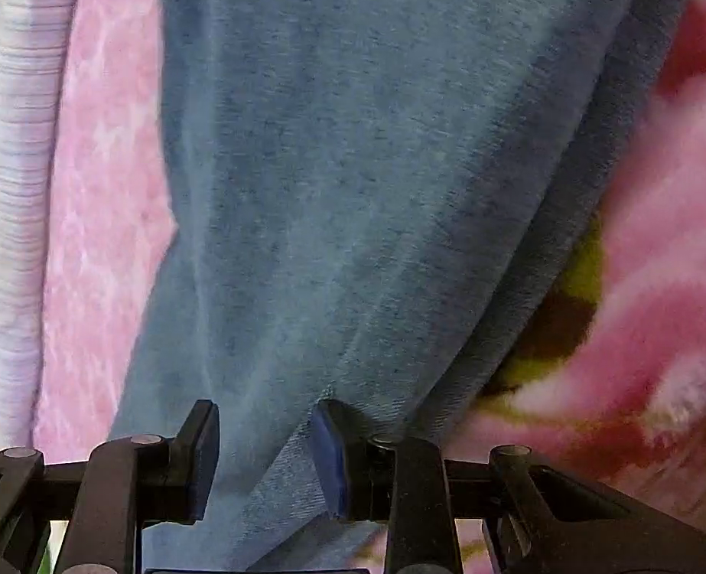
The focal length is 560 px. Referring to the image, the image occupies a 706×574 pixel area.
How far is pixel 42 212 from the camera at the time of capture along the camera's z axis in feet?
2.489

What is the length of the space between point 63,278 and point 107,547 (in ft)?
2.233

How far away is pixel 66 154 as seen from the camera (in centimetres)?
63.0

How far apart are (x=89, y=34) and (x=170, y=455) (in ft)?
1.940

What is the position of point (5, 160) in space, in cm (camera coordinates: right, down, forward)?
(-51.1, -19.1, 71.2)

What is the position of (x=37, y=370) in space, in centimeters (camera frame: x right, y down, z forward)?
(-56.4, 15.7, 89.9)

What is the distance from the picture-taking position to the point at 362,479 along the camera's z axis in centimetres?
9.3

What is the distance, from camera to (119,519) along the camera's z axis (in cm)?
6.4

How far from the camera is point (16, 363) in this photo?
89.6 cm

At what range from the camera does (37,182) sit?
0.749 meters

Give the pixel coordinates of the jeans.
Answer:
(411, 91)

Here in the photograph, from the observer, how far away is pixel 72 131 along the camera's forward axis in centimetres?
58.9

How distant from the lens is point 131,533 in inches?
2.44
